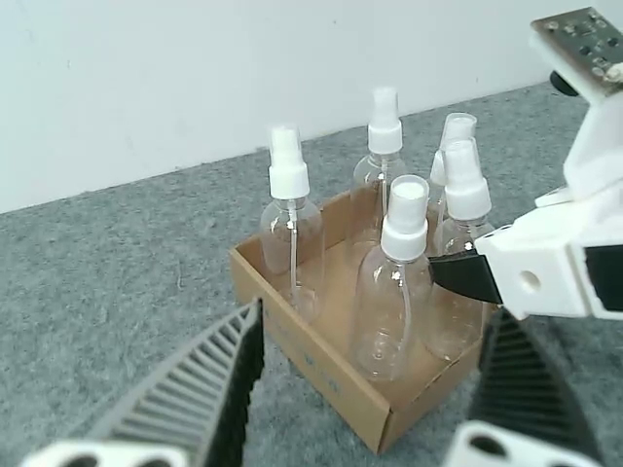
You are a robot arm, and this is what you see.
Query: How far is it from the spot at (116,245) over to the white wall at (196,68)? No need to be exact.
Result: 222 mm
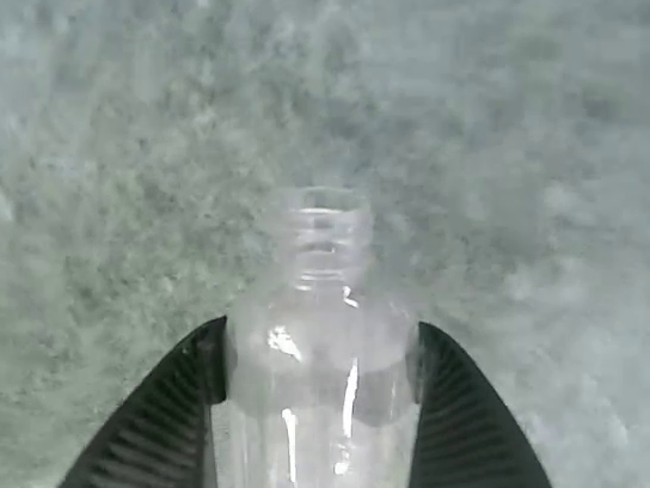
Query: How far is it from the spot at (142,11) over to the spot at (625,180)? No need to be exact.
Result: 115 mm
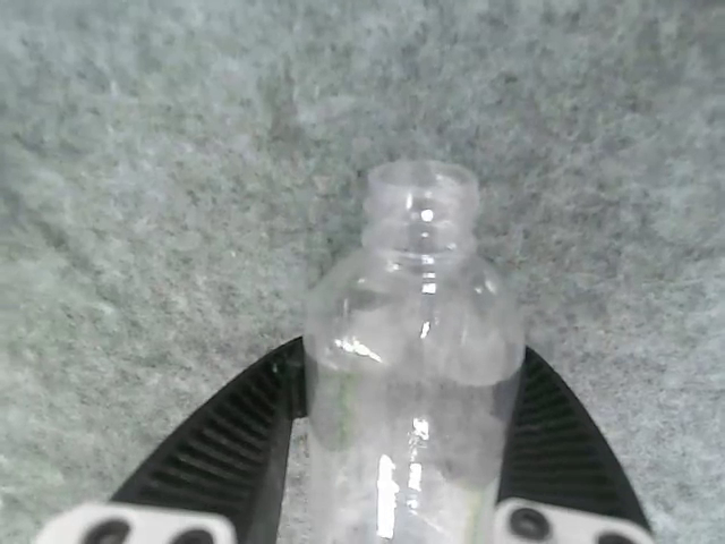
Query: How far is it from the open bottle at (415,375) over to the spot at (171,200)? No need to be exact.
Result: 68 mm
